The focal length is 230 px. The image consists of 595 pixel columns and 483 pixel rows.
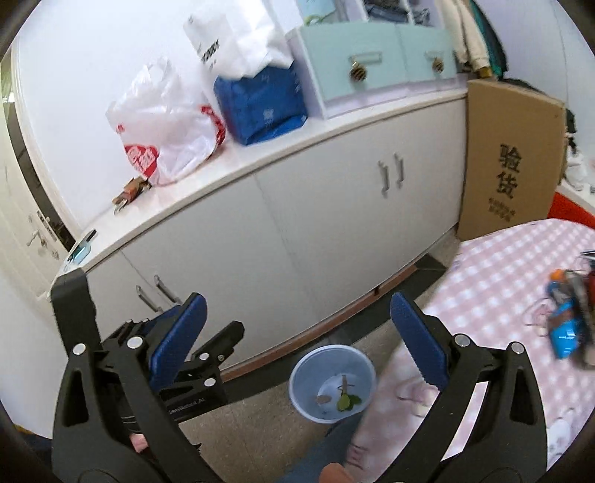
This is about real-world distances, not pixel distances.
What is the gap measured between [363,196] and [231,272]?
1.435ft

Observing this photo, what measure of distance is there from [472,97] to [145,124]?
1125mm

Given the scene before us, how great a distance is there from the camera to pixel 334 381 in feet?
2.391

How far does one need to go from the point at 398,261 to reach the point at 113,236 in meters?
1.042

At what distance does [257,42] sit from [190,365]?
2.132 feet

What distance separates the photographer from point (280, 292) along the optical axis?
71.6 cm

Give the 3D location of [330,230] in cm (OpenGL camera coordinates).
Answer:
(9.1, -0.3, -67.3)

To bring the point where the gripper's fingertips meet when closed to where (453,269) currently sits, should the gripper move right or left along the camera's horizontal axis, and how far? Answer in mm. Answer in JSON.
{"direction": "right", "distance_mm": 180}

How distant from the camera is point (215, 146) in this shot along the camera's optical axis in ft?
1.995

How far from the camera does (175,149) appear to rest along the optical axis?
567 mm

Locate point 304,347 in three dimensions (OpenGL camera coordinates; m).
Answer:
(0.024, -0.515, -0.905)

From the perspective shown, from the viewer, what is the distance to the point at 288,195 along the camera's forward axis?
562 mm

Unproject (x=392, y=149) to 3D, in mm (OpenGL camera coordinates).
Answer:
(282, 243, -624)

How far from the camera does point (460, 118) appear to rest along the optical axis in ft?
2.267

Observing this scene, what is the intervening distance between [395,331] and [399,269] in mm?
287

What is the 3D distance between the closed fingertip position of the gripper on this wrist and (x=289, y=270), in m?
0.564

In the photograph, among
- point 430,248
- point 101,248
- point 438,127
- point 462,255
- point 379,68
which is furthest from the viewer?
point 430,248

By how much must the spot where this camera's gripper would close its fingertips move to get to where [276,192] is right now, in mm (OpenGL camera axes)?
(-54, 125, -415)

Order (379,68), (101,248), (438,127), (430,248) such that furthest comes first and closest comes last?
(430,248) → (438,127) → (379,68) → (101,248)

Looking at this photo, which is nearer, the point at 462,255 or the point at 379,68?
the point at 462,255

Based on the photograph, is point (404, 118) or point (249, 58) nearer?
point (249, 58)

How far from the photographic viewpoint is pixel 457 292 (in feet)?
0.647

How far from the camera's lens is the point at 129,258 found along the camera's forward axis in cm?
45.0

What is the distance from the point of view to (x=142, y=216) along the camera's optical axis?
47.0 cm

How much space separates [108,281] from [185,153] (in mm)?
423

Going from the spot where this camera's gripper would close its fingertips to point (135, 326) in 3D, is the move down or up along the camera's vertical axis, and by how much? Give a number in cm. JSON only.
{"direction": "down", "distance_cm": 6.6}

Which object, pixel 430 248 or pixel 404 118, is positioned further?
pixel 430 248
